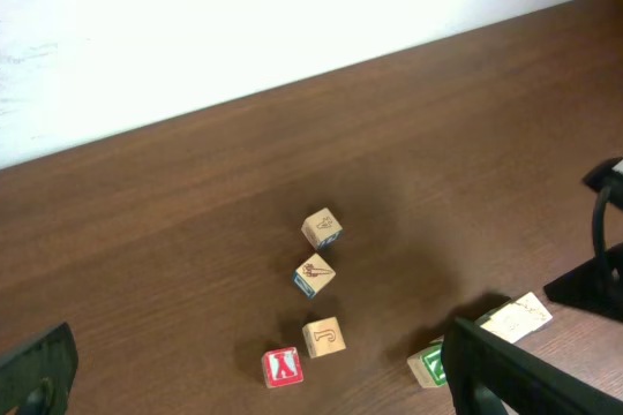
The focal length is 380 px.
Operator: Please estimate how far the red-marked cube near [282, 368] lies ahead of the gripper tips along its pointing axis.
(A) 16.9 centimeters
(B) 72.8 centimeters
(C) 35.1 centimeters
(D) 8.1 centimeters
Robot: A
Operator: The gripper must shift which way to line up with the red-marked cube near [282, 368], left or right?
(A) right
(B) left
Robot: A
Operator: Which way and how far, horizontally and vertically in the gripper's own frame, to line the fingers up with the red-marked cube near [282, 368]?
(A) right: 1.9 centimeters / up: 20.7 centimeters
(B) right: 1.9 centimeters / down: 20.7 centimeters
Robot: B
